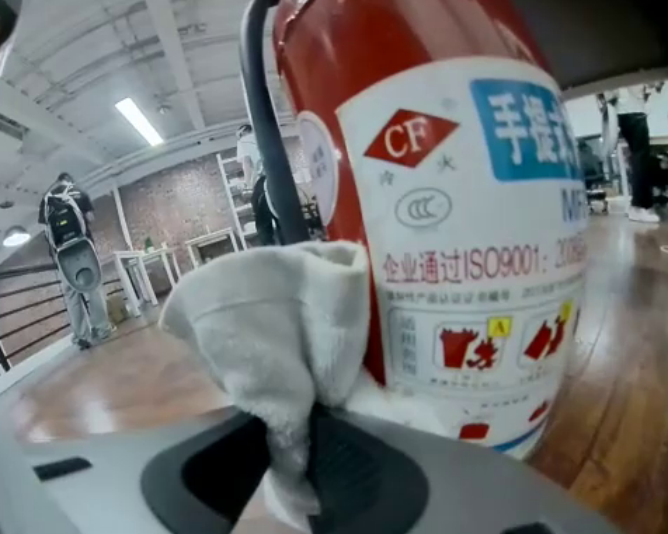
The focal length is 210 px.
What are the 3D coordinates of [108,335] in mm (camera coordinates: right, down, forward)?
(-1951, 557, 1146)

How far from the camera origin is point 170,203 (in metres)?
3.338

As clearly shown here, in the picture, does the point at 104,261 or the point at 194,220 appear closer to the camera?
the point at 104,261

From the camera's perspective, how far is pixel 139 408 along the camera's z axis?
13.25 inches

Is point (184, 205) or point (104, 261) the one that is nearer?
point (104, 261)

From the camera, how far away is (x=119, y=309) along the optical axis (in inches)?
74.98

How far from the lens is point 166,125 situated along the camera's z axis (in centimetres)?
272.6

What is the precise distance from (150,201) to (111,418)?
176.33 inches

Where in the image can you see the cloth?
(265,325)

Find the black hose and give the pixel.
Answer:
[268,122]

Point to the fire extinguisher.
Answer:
(432, 203)

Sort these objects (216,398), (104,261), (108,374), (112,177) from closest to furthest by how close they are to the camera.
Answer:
1. (216,398)
2. (108,374)
3. (104,261)
4. (112,177)

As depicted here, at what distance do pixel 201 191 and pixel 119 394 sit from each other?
419.2 cm

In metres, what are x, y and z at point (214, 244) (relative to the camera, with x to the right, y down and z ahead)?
(-2.259, -0.480, 3.626)

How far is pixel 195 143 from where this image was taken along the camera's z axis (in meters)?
3.402

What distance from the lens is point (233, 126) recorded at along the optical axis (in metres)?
3.405

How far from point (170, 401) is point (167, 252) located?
3.666 meters

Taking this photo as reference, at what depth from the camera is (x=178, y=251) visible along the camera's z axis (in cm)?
344.4

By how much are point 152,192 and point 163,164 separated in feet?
2.001

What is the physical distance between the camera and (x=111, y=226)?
279.2cm
